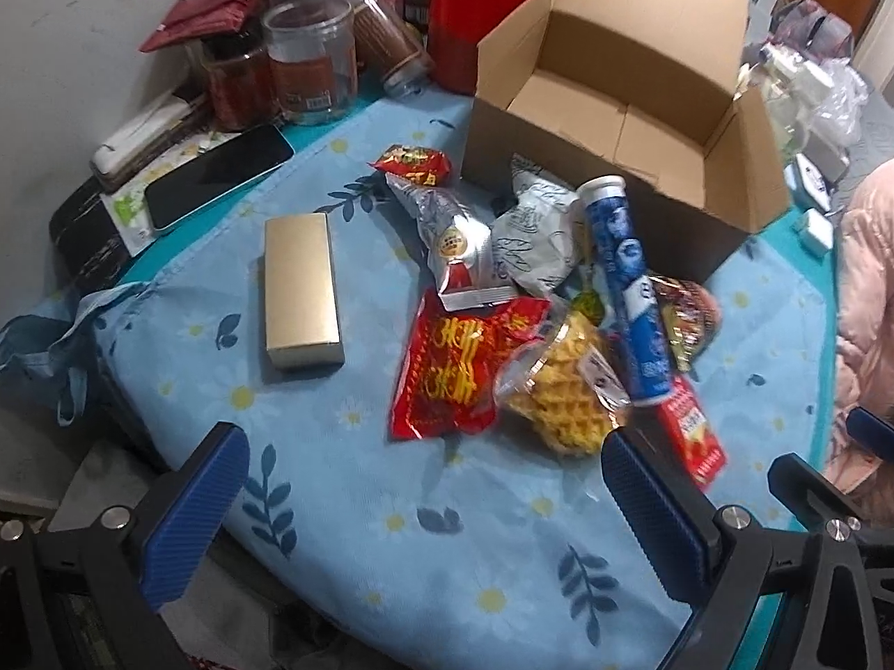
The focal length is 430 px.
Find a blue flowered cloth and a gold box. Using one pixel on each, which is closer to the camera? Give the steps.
Blue flowered cloth: pixel (354, 499), depth ≈ 22.8 cm
Gold box: pixel (301, 289), depth ≈ 25.6 cm
Compare the depths: 22.8 < 25.6
Answer: blue flowered cloth
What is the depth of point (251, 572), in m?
0.433
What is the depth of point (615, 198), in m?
0.248
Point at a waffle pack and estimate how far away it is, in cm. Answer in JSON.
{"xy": [561, 394], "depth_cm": 23.0}
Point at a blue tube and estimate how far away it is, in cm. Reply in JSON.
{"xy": [625, 289], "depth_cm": 24.0}
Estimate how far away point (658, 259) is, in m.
0.302
